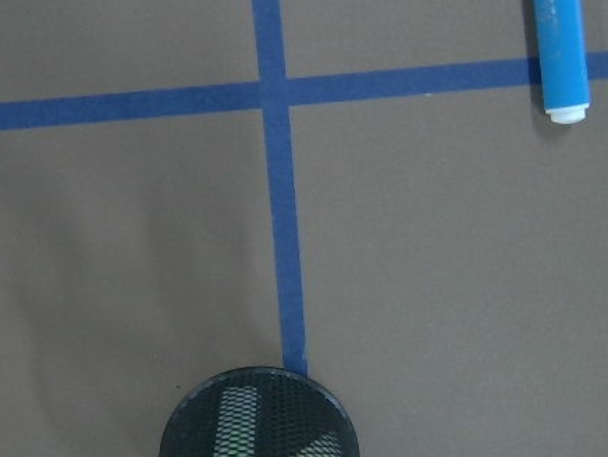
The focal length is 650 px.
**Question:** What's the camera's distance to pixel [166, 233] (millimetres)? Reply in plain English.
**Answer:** Around 250 mm.

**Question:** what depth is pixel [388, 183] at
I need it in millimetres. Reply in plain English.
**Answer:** Close to 251 mm.

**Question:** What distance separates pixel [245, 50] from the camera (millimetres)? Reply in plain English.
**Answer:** It's roughly 240 mm from the lens.

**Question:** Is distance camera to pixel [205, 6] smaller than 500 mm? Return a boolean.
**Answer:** true

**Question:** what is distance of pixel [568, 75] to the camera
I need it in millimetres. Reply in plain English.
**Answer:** Maybe 237 mm.

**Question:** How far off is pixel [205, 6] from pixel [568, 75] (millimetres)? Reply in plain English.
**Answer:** Estimated: 133 mm.

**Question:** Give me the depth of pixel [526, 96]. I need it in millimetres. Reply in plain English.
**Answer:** About 249 mm.

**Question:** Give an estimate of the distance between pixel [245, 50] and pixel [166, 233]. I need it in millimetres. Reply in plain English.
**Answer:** Around 75 mm.

